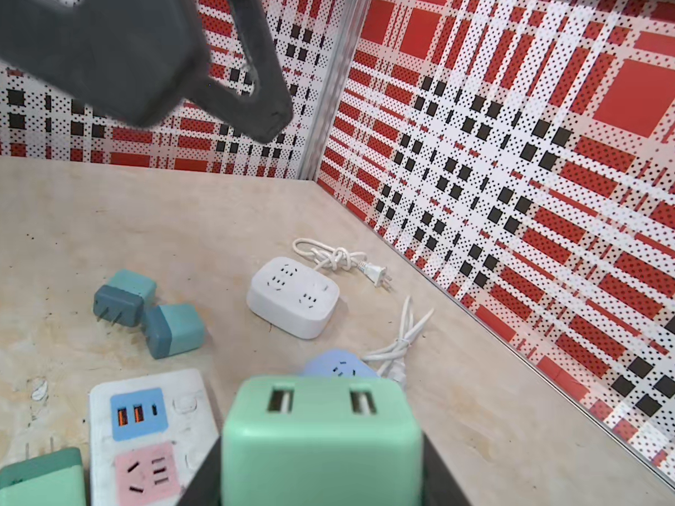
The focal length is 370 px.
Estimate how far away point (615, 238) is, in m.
0.494
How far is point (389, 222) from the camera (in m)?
0.784
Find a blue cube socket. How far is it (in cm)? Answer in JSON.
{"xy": [172, 325], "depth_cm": 34.1}
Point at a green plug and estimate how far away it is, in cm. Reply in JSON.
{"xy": [321, 482], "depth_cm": 7.2}
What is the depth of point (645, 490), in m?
0.397
